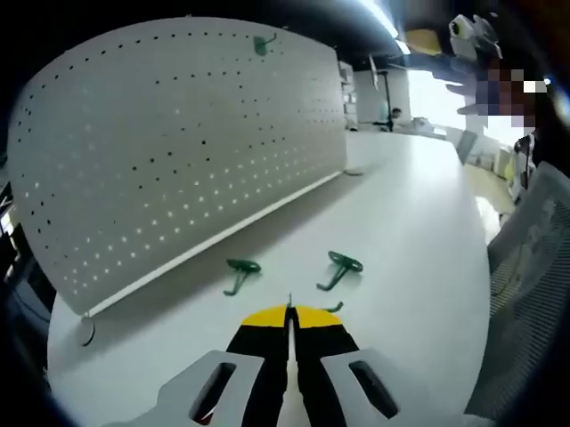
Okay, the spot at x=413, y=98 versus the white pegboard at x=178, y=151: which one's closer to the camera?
white pegboard at x=178, y=151
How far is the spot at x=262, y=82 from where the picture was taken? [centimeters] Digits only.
25.9
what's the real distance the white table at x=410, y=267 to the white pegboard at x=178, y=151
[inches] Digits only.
12.8
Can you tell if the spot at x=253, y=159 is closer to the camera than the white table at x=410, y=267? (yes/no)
no
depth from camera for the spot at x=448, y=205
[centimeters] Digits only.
28.5
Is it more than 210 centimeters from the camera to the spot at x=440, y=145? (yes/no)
no
